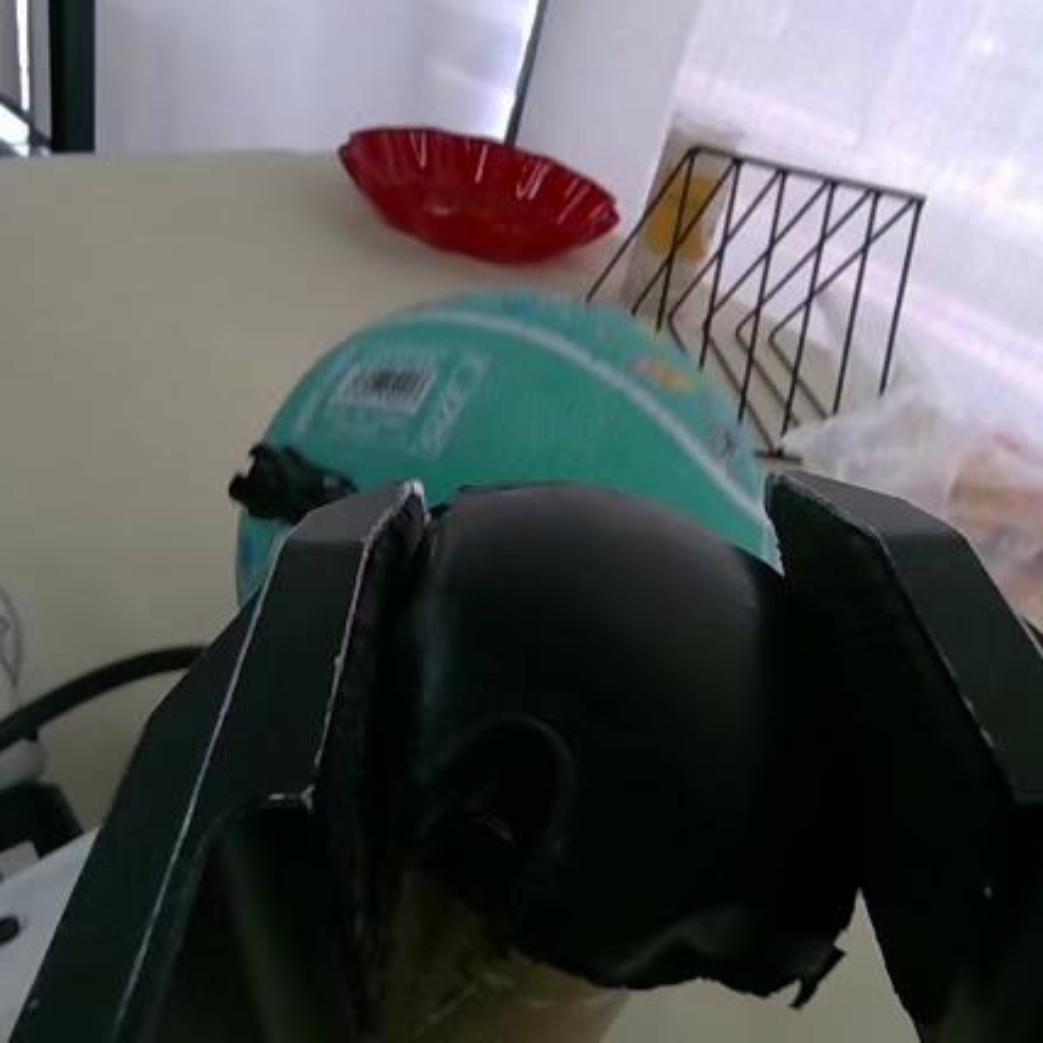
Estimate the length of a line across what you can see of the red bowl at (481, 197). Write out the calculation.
Physical span ≈ 22.7 cm
Edges: (341, 162), (608, 229)
Apparent span = √((608 - 341)² + (229 - 162)²) = 275 px
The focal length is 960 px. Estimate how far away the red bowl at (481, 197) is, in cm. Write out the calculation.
Distance from the camera = focal length · physical span / apparent span = 960 · 22.7 / 275 = 79.2 cm
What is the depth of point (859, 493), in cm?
8.1
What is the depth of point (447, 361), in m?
0.261
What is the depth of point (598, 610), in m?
0.071
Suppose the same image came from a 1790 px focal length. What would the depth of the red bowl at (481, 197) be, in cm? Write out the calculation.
Distance from the camera = focal length · physical span / apparent span = 1790 · 22.7 / 275 = 147.8 cm
